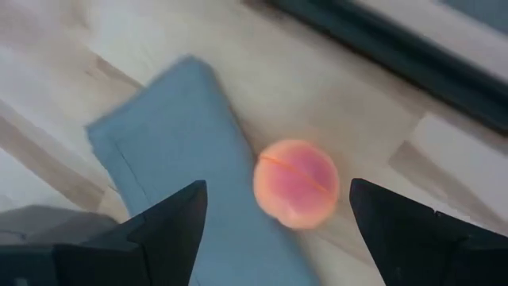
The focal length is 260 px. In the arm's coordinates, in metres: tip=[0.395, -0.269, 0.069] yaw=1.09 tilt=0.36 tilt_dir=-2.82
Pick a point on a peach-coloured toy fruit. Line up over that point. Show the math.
Peach-coloured toy fruit: pixel (295, 171)
Where the gripper would land: (290, 170)
Error right in the image ≈ 0.003 m
Error up in the image ≈ -0.001 m
Image right, in the arm's axes = (cos(yaw), sin(yaw)) = (cos(1.09), sin(1.09)) = (0.462, 0.887)
Image up, in the arm's axes = (-sin(yaw), cos(yaw)) = (-0.887, 0.462)
Move = error right * image right + error up * image up = 0.003 * (0.462, 0.887) + (-0.001) * (-0.887, 0.462) = (0.002, 0.002) m
Goal = tip + move = (0.395, -0.269) + (0.002, 0.002) = (0.397, -0.267) m
Distance to move = sqrt(0.002^2 + 0.002^2) = 0.003 m
Lined up before the move (within 0.02 m)? 0.003 < 0.02, so yes
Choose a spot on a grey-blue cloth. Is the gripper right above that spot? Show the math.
Grey-blue cloth: pixel (168, 141)
Where the gripper would land: (290, 170)
Error right in the image ≈ -0.092 m
Error up in the image ≈ 0.010 m
Image right, in the arm's axes = (cos(yaw), sin(yaw)) = (cos(1.09), sin(1.09)) = (0.462, 0.887)
Image up, in the arm's axes = (-sin(yaw), cos(yaw)) = (-0.887, 0.462)
Move = error right * image right + error up * image up = -0.092 * (0.462, 0.887) + 0.010 * (-0.887, 0.462) = (-0.051, -0.077) m
Goal = tip + move = (0.395, -0.269) + (-0.051, -0.077) = (0.344, -0.346) m
Distance to move = sqrt((-0.051)^2 + (-0.077)^2) = 0.092 m
Lined up (within 0.02 m)? 0.092 >= 0.02, so no
